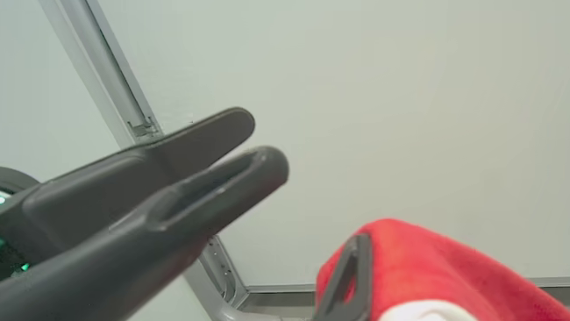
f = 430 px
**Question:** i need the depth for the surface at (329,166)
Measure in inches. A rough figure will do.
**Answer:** 30 in

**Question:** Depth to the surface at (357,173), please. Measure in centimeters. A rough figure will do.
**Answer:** 75 cm

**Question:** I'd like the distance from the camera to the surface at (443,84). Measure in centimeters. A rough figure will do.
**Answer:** 62 cm

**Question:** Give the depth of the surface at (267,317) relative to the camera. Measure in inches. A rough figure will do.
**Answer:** 33 in

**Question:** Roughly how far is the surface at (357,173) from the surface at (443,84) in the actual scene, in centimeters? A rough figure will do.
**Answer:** 21 cm

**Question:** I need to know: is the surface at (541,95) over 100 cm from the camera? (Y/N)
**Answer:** N

